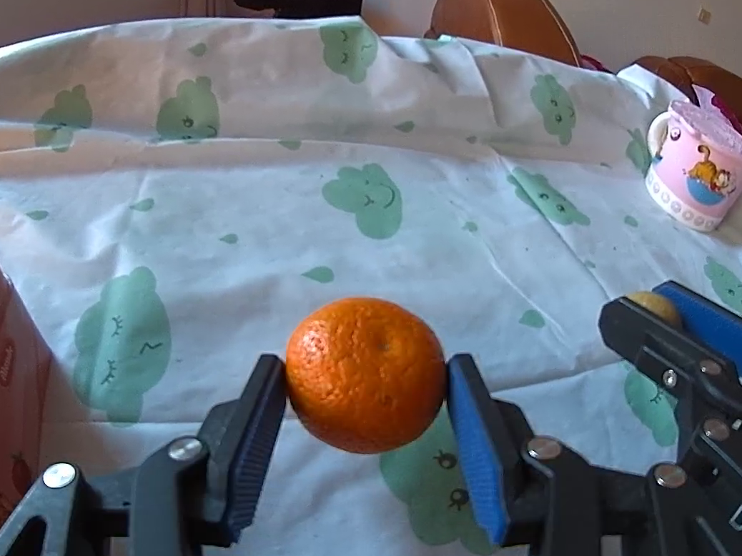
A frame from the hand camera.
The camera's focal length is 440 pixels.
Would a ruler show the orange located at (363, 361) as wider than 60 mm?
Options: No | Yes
No

